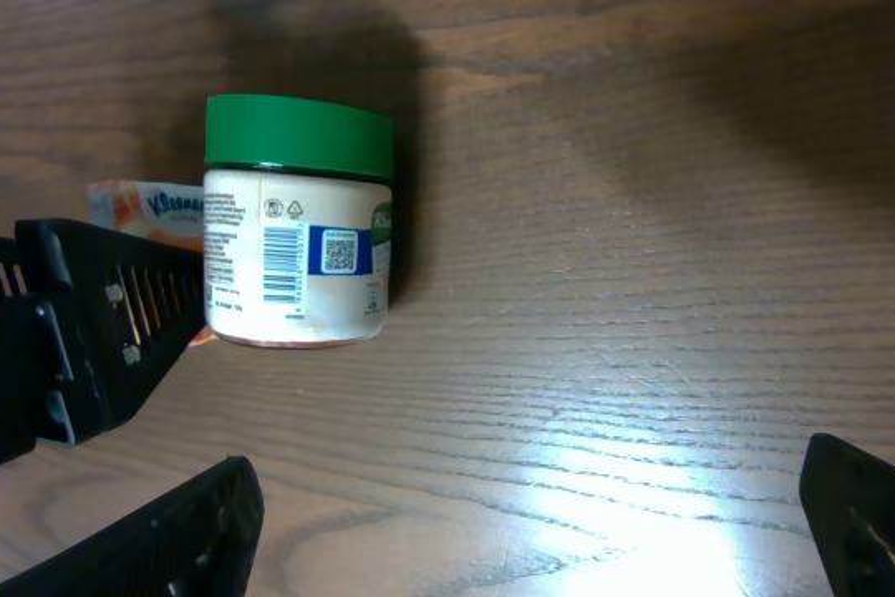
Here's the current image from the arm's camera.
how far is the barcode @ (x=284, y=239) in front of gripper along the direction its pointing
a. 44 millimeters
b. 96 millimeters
b
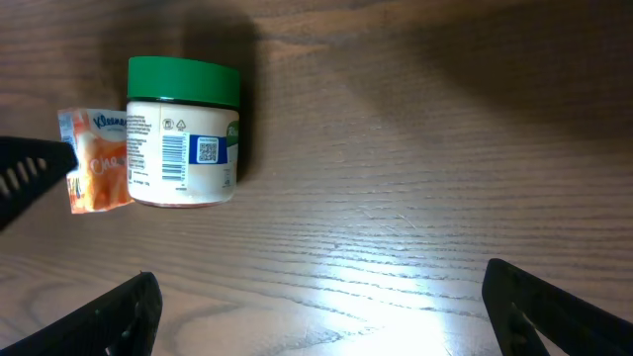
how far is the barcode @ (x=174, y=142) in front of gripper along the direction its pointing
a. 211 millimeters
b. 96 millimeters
b
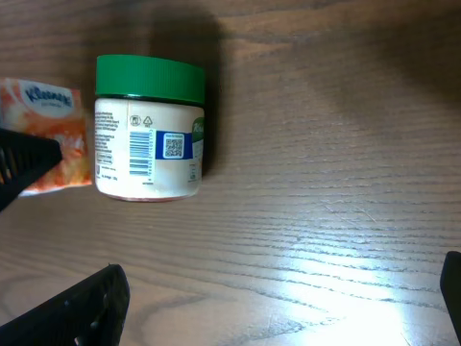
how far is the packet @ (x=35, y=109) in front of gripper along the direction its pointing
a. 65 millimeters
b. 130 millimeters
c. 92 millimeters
b
